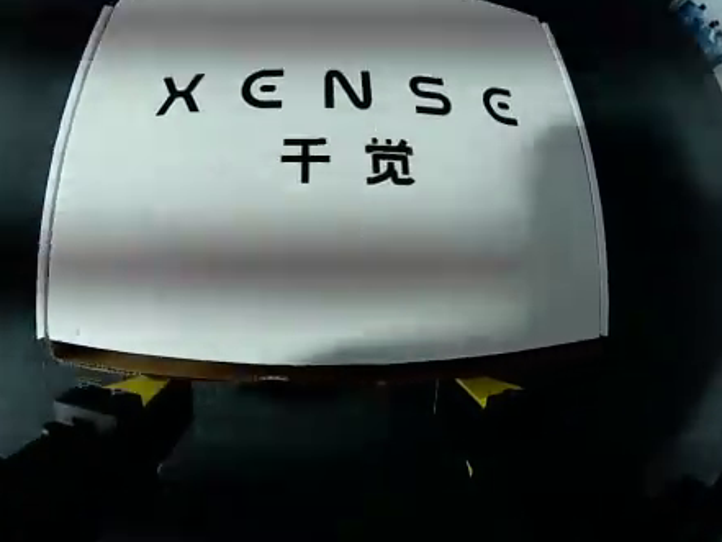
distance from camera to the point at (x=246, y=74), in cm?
Around 8.1 centimetres.
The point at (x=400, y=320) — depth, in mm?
Around 84 millimetres.
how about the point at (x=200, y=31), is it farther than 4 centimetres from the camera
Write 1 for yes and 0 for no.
1
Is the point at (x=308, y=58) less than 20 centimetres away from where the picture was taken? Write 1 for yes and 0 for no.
1
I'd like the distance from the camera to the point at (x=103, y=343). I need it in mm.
Around 71 millimetres.
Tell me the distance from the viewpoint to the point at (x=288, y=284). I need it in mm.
Around 80 millimetres.
